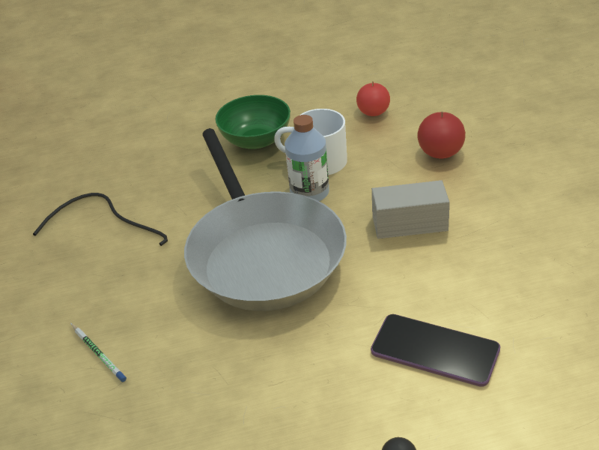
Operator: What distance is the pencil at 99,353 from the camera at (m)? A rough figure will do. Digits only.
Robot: 1.2
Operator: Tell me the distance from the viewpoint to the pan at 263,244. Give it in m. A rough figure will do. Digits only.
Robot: 1.3
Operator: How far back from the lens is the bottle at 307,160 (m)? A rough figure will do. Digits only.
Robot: 1.3
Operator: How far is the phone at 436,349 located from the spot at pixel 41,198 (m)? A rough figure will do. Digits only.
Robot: 0.7
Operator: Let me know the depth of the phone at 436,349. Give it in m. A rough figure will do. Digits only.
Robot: 1.1
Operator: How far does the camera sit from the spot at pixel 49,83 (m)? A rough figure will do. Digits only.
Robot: 1.7
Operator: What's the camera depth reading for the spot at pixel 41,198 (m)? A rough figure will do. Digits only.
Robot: 1.5
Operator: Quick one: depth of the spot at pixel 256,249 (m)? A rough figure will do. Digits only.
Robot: 1.3
